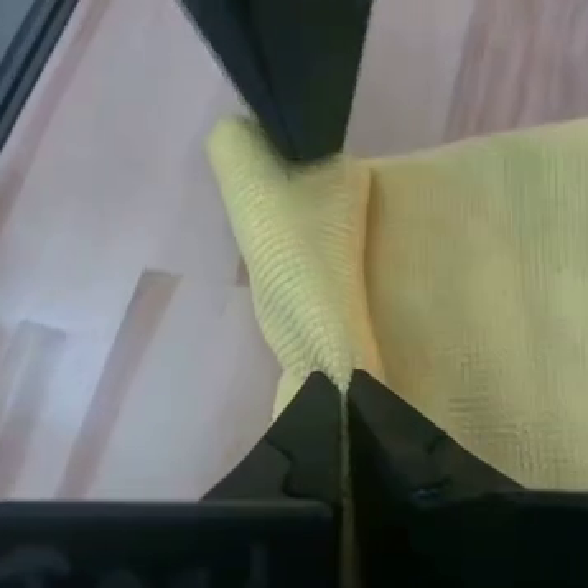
To be in line with the yellow cloth at (549, 270), the fingertips should slide 56 millimetres right.
The fingertips would draw level with the yellow cloth at (549, 270) after a forward move of 30 millimetres.
Aligning the fingers with the yellow cloth at (549, 270), as seen in the wrist camera, takes a vertical move of 16 millimetres up.
